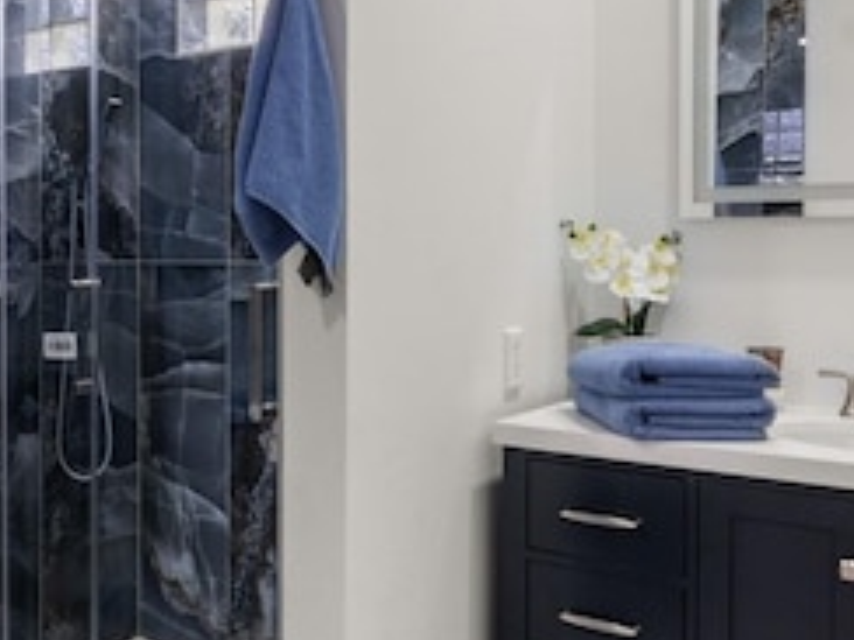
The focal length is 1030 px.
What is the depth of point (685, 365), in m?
1.77
